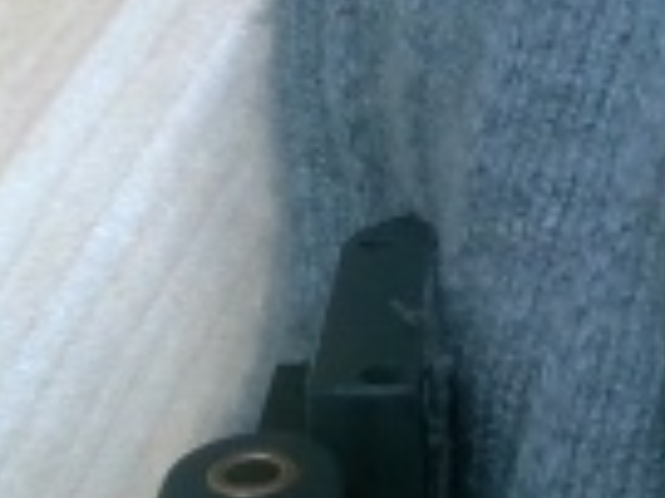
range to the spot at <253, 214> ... 14.1 cm
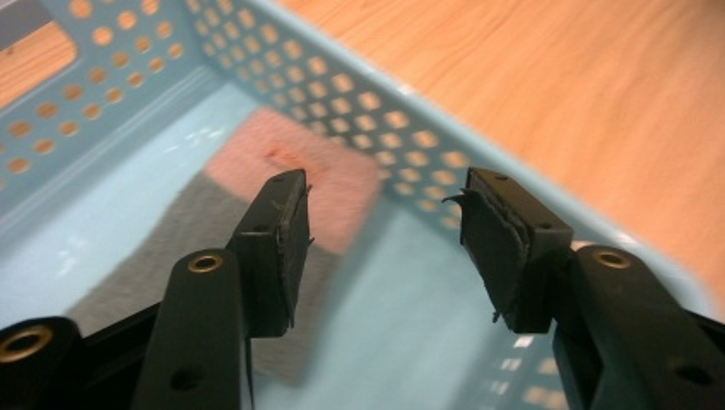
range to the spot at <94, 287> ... 18.8 cm
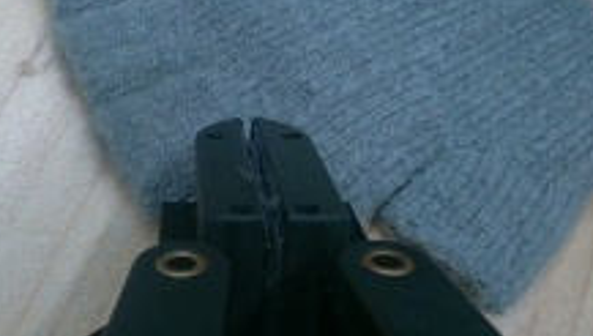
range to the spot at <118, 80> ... 11.5 cm
